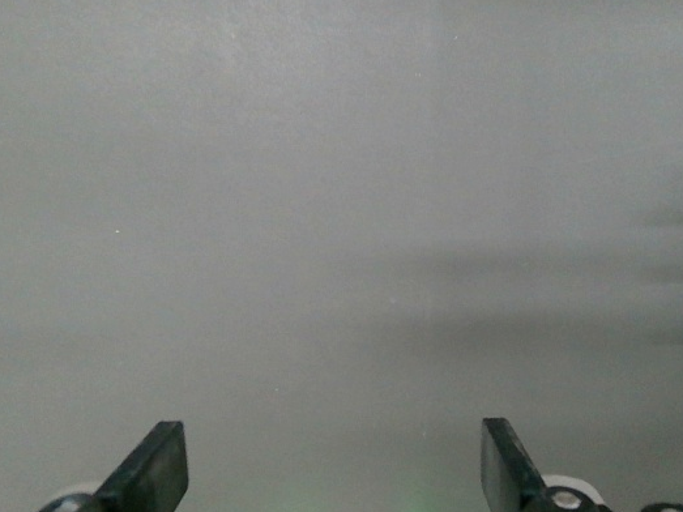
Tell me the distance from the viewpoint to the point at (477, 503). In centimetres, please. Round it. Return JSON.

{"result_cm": 65}

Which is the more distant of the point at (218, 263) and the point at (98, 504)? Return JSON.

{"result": "point at (218, 263)"}

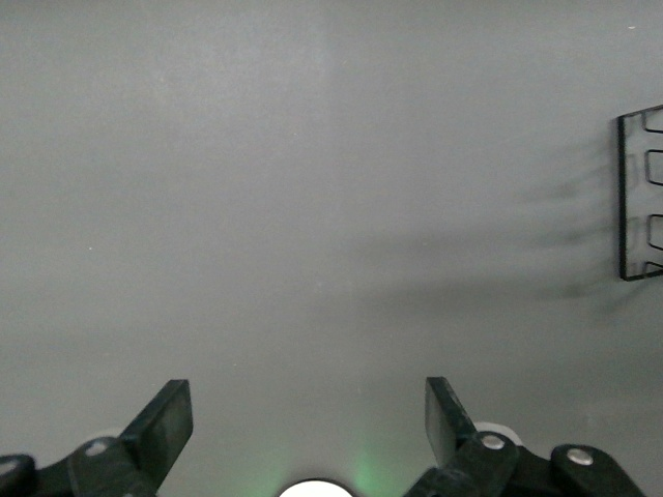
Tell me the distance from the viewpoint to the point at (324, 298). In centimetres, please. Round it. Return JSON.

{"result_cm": 58}

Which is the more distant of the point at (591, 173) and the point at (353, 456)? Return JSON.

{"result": "point at (353, 456)"}

